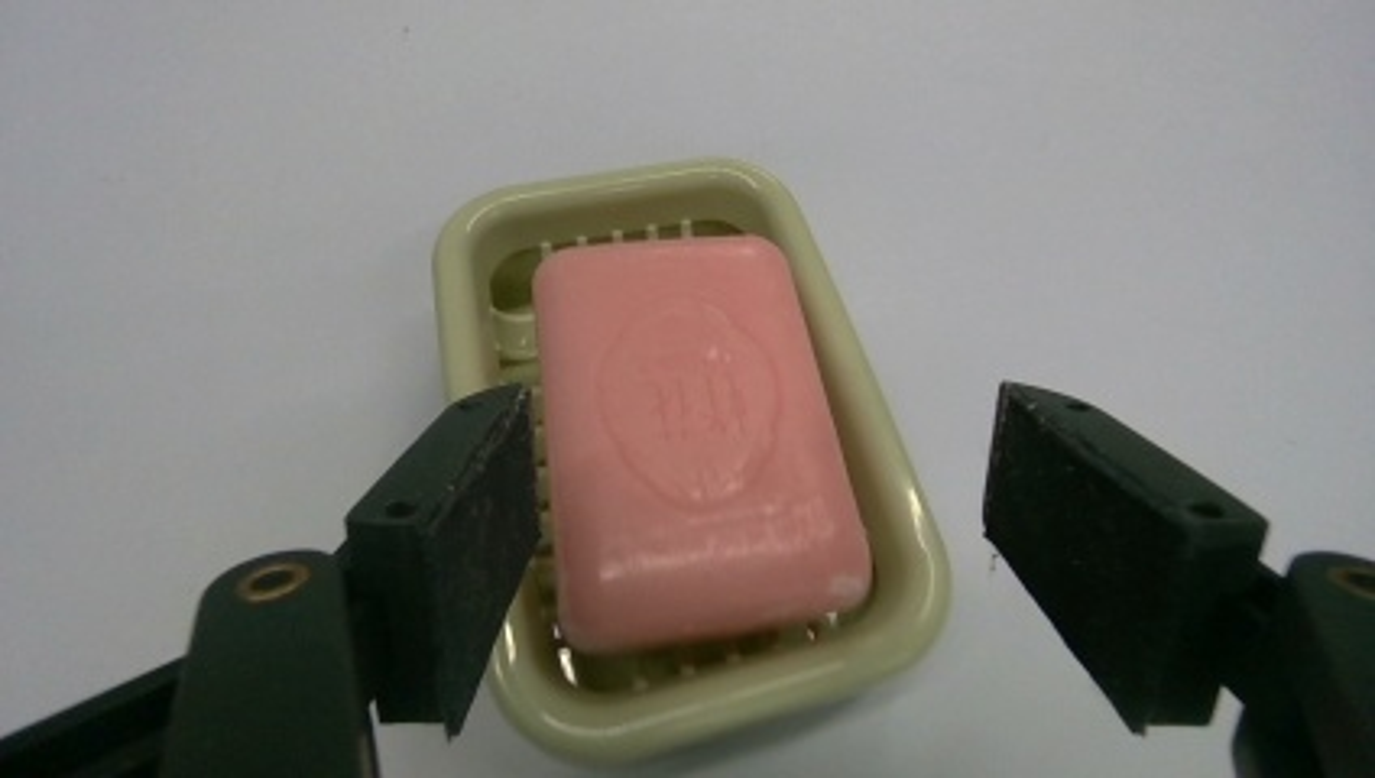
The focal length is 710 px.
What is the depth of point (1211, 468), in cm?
17.8
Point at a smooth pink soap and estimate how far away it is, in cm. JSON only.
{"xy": [698, 439], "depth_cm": 12.6}
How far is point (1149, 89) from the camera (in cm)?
24.7
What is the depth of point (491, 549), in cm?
8.2
